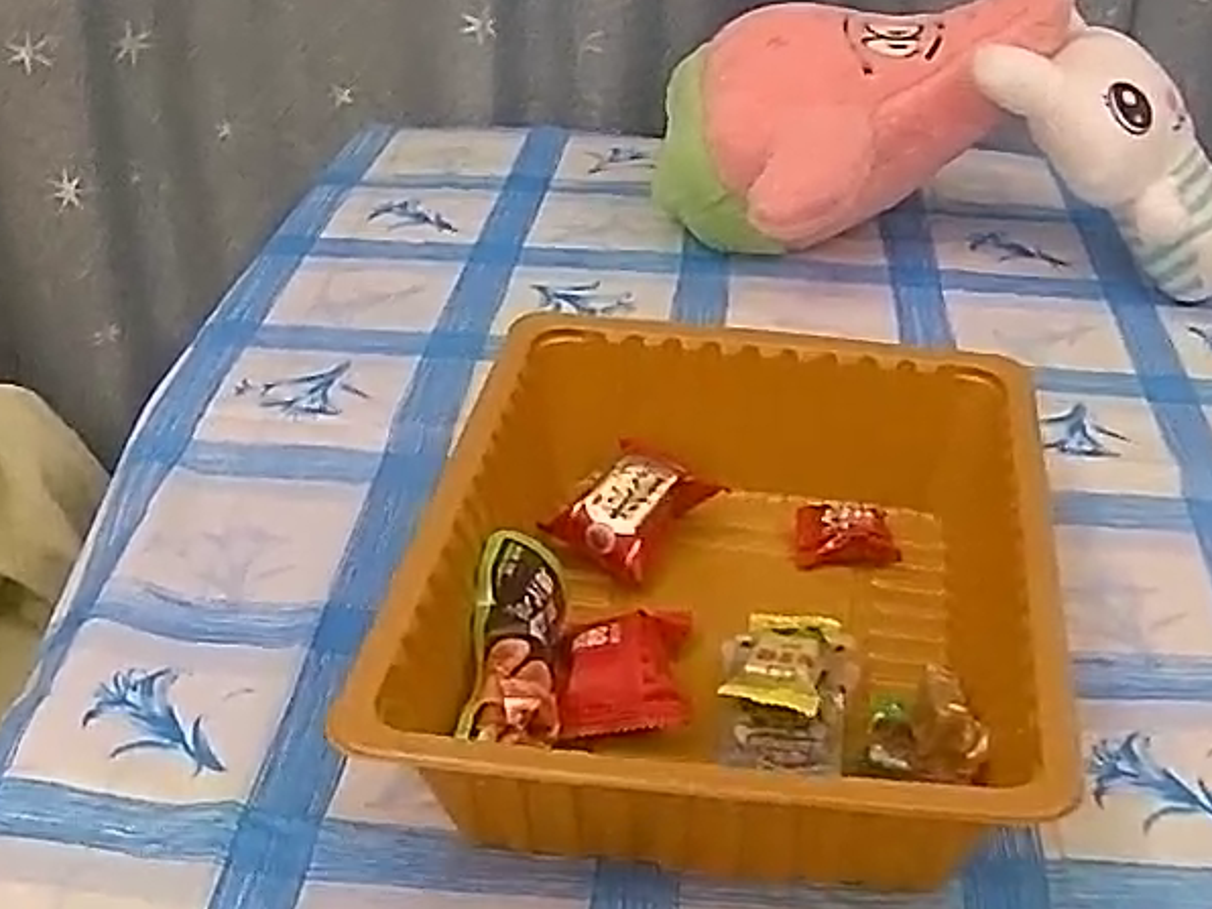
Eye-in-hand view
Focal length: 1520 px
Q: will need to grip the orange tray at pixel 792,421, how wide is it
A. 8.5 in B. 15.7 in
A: A
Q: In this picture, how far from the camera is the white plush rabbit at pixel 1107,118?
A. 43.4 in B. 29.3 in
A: B
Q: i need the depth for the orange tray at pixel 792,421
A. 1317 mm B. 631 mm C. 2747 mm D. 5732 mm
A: B
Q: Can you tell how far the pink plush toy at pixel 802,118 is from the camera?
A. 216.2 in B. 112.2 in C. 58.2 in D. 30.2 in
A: D
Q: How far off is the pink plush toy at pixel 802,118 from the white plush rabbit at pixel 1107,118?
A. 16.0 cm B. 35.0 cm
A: A
